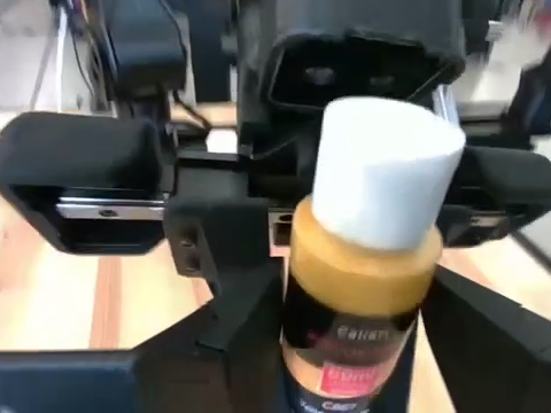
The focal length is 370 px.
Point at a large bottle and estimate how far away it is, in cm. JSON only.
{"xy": [366, 240], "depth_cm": 7.4}
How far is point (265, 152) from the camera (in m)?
0.12
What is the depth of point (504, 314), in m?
0.07
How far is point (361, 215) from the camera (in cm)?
7.2
